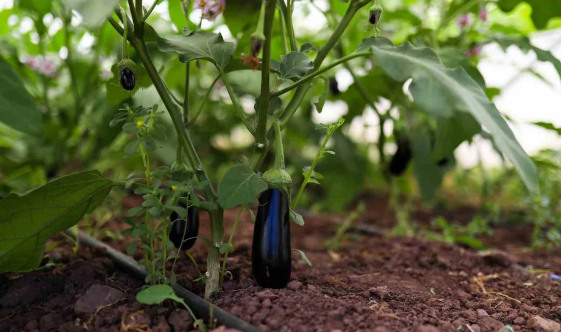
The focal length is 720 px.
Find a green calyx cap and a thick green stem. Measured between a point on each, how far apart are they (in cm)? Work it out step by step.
Green calyx cap: at (278, 167), depth ~ 79.2 cm
Thick green stem: at (174, 116), depth ~ 81.8 cm
Gap in the image plane ~ 13.2 cm
Depth gap = 81.8 - 79.2 = 2.6 cm
Total distance = sqrt(gap in the image plane**2 + depth gap**2) = sqrt(13.2**2 + 2.6**2) = 13.5 cm
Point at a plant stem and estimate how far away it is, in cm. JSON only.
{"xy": [320, 72], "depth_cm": 77.1}
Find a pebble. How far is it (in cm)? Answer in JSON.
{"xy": [96, 299], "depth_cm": 78.3}
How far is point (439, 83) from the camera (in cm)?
73.1
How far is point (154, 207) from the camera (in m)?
0.76
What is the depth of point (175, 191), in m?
0.76
